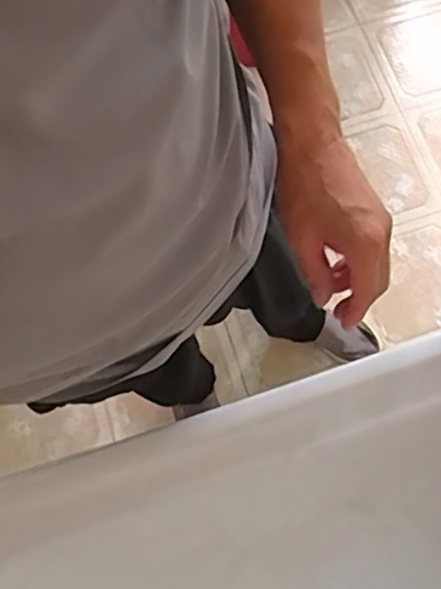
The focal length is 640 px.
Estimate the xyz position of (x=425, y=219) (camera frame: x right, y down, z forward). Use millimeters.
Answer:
(509, -185, 1519)

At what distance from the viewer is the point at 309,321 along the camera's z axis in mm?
1319

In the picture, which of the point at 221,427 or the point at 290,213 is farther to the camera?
the point at 221,427

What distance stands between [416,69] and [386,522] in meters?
1.33

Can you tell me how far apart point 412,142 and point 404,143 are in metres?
0.02

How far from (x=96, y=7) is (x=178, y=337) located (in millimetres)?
320

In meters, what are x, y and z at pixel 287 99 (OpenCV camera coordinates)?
(0.048, -0.135, 0.435)

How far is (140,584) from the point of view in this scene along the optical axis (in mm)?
623

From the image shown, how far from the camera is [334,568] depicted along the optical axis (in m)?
0.66

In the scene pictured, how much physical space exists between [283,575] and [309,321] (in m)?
0.70

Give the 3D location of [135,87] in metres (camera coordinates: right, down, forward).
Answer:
(-0.038, -0.098, 0.308)

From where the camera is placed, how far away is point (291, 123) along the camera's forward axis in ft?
1.43

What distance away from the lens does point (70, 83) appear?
0.913ft

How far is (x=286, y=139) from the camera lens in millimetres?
439

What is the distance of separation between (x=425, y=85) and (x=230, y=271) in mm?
1323

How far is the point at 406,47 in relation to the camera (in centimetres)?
166.3

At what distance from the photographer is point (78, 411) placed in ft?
4.65

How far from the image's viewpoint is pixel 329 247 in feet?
1.52

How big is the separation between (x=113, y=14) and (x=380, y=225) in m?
0.24
